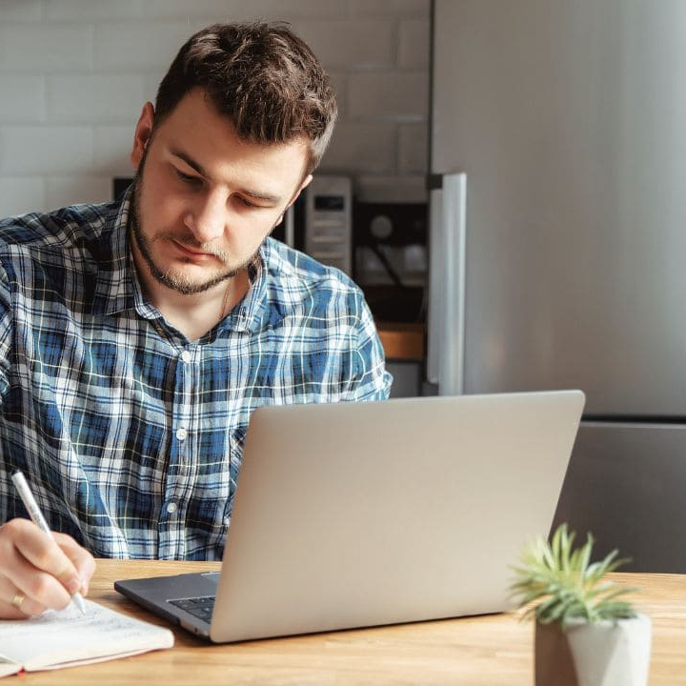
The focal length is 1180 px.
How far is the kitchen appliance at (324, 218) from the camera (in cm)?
264.3
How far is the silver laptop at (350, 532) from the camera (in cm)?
95.1
